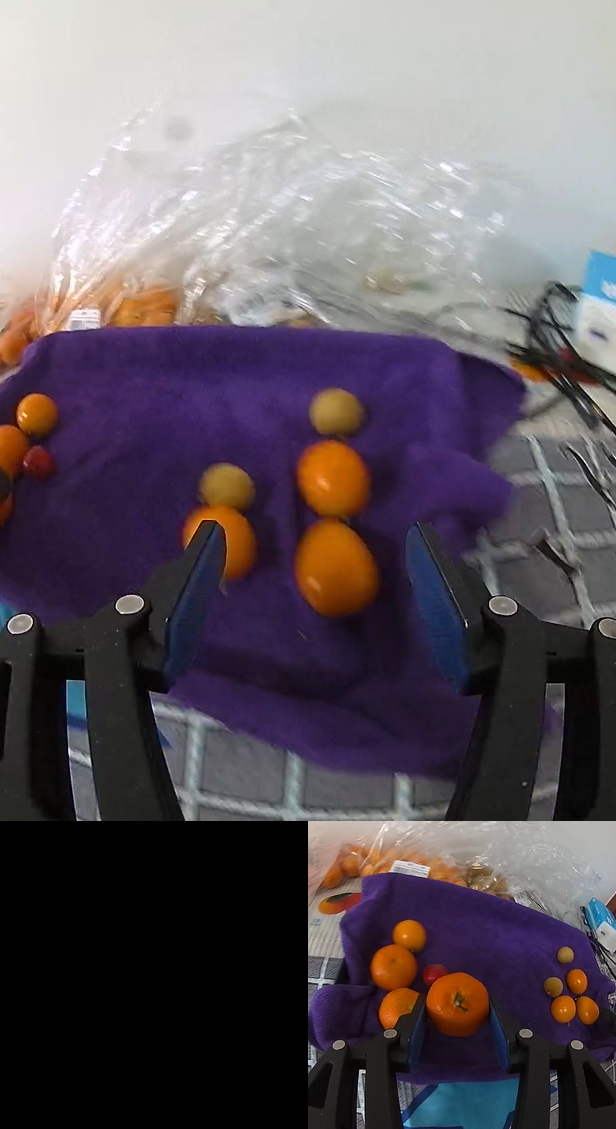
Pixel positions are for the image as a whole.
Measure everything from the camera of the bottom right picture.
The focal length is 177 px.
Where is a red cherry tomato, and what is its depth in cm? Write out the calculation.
Location: (434, 973)
Edge pixels: (423, 979), (443, 965)
Apparent size = √((443 - 423)² + (979 - 965)²) = 24 px
True size ≈ 2.1 cm
Depth = focal length × true size / apparent size = 177 × 2.1 / 24 = 15.5 cm
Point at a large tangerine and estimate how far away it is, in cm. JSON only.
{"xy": [457, 1004], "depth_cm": 9.5}
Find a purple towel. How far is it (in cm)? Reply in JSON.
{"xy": [489, 933], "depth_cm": 22.2}
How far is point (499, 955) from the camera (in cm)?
20.8
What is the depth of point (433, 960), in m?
0.179
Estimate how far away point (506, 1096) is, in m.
0.123
